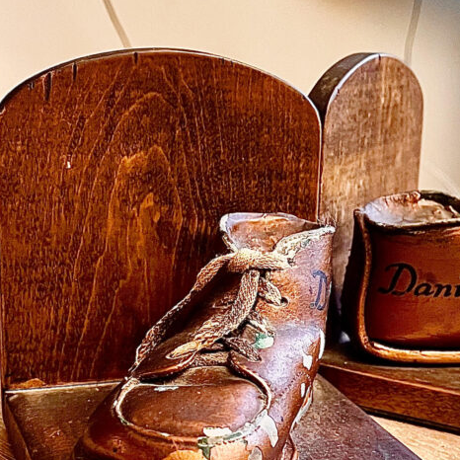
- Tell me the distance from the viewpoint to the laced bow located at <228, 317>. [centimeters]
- 49.9 centimeters
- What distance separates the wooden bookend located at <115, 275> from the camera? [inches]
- 22.0 inches
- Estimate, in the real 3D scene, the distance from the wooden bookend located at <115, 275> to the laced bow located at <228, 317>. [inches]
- 3.1 inches
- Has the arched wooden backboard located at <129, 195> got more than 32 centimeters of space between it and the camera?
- yes
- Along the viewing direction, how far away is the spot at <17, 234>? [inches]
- 21.3 inches
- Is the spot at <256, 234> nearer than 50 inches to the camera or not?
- yes
